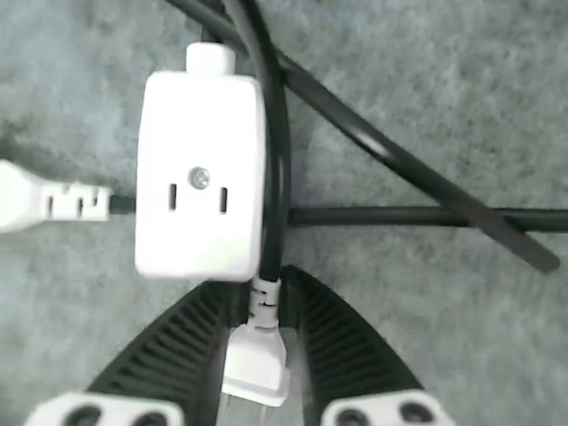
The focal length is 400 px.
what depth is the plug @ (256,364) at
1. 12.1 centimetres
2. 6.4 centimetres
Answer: 1. 12.1 centimetres
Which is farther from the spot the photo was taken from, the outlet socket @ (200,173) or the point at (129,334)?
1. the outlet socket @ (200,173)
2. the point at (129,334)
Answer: 2. the point at (129,334)
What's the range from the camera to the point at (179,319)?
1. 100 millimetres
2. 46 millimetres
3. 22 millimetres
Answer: 1. 100 millimetres
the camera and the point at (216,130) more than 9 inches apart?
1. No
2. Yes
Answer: 1. No
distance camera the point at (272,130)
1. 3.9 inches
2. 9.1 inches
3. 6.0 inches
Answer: 1. 3.9 inches
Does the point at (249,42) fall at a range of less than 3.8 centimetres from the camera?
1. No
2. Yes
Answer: 1. No
